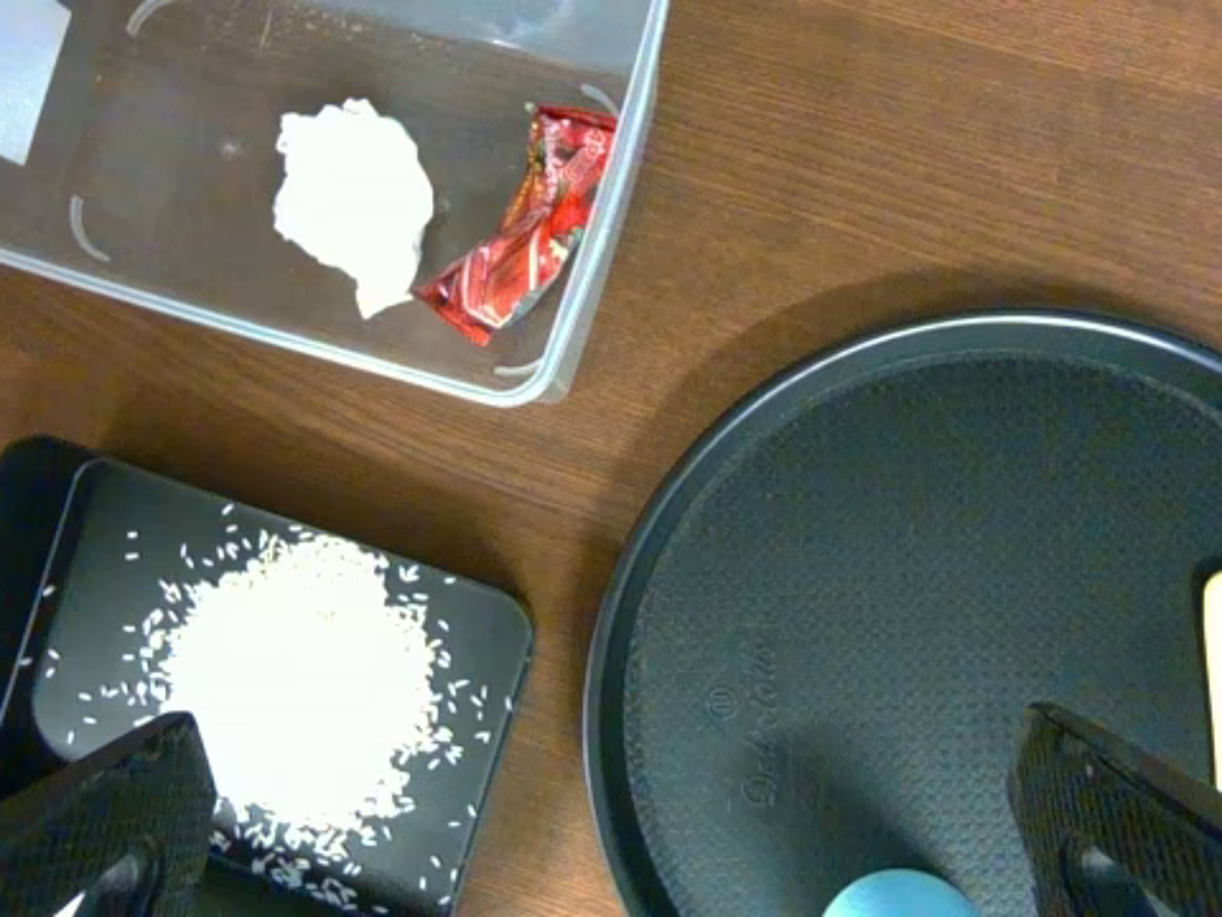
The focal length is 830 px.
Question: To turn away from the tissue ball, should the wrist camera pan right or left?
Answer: Right

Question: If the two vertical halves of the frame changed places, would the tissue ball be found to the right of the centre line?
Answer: Yes

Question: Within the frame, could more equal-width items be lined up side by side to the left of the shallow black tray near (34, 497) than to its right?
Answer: No

